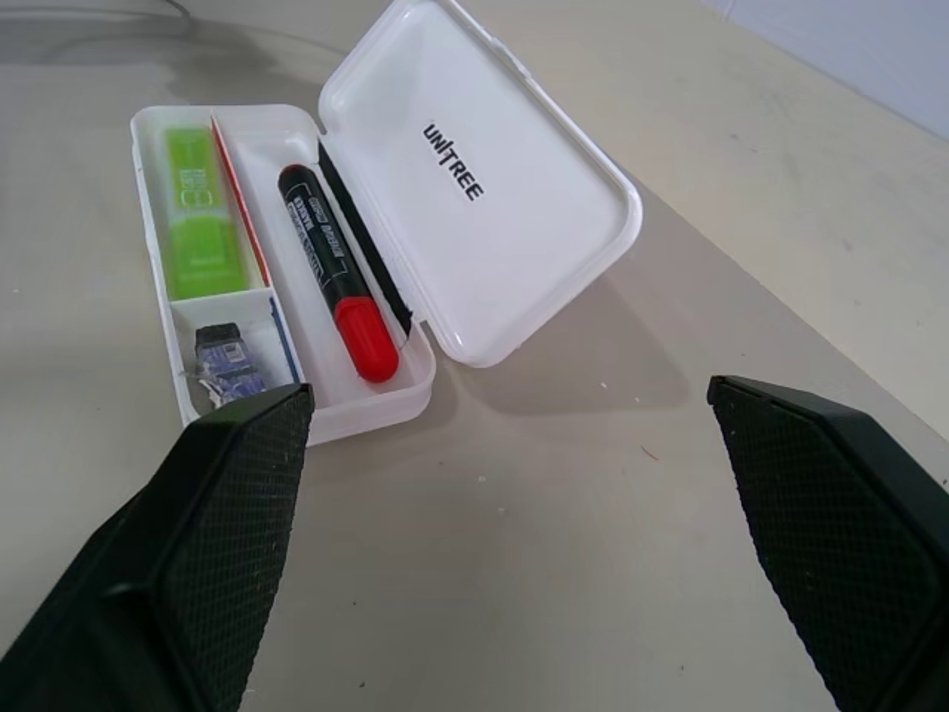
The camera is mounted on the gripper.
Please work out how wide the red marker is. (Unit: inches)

0.7 inches, roughly.

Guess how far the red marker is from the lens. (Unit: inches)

Somewhere near 9.1 inches.

